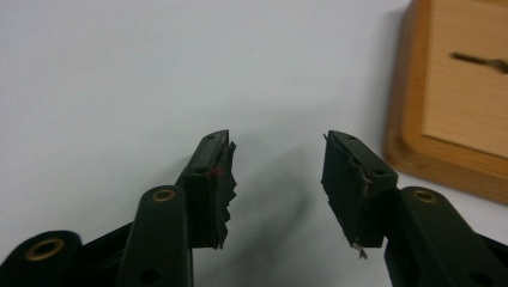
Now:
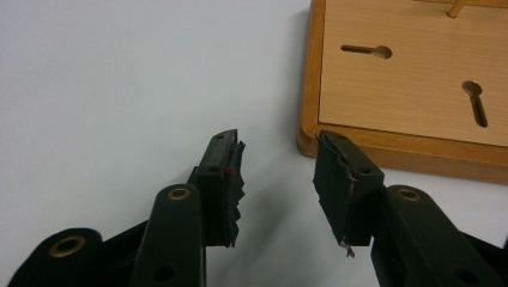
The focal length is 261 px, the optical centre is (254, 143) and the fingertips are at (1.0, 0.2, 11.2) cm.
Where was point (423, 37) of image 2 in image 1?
out of view
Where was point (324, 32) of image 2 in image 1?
[430, 35]
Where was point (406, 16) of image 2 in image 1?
out of view
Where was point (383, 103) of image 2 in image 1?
[500, 124]
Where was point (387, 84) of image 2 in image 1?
[505, 103]
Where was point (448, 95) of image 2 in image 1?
out of view
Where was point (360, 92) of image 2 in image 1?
[471, 108]
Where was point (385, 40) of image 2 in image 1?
[502, 53]
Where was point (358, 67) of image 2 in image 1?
[470, 79]
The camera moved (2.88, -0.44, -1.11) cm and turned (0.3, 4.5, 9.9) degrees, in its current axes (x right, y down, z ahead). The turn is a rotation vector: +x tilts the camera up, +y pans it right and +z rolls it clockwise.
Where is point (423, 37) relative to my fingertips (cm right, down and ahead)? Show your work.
Match in image 1: out of view, so can't triangulate
Depth: about 14.9 cm
Right of the camera: about 9.8 cm
Down from the camera: about -6.1 cm
Offset = (right, down, depth) - fingertips = (9.8, -6.1, 14.9) - (1.0, 0.2, 11.2) = (8.8, -6.3, 3.7) cm
If I closed now, would that point be between the fingertips? no
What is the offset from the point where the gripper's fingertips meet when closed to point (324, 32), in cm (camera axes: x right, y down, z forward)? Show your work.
Match in image 1: (430, 35)
Lens distortion: small
With the camera's turn undone = (430, 35) rotated by (-0.3, -4.5, -9.9) degrees = (382, 16)
Disparity in x = 382 - 324 = 58 px
Pixels from centre = 382 - 254 = 128 px
Depth = (focal length * move right - pixels from centre * move ahead) / disparity = (261 * 2.88 - 128 * (-1.11)) / 58 = (751.68 - (-142.08)) / 58 = 893.76 / 58 = 15.4 cm
Right of the camera = (x - centre x) * depth / focal length = (324 - 254) * 15.4 / 261 = 4.1 cm
Down from the camera = (y - centre y) * depth / focal length = (32 - 143) * 15.4 / 261 = -6.5 cm
Offset = (right, down, depth) - fingertips = (4.1, -6.5, 15.4) - (1.0, 0.2, 11.2) = (3.1, -6.7, 4.2) cm
If I closed now, would that point be between the fingertips? no
